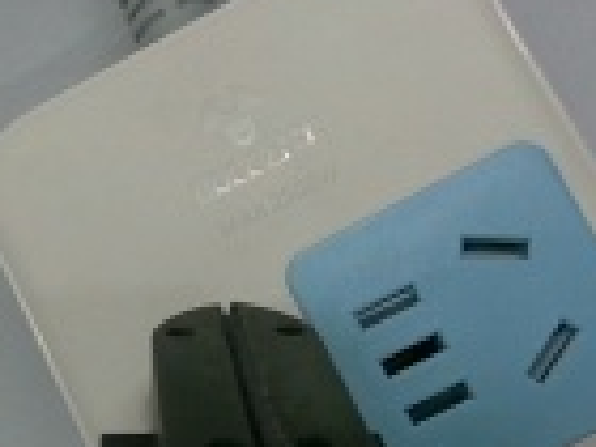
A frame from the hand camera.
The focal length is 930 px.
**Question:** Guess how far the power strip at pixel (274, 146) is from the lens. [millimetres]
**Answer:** 117 millimetres

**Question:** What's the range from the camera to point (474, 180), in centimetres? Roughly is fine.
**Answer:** 12 centimetres

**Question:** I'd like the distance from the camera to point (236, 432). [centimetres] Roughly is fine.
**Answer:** 8 centimetres

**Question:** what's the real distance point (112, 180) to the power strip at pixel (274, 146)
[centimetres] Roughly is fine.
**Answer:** 2 centimetres

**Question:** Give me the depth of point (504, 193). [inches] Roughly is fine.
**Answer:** 5 inches

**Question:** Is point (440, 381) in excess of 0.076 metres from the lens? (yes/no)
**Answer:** yes

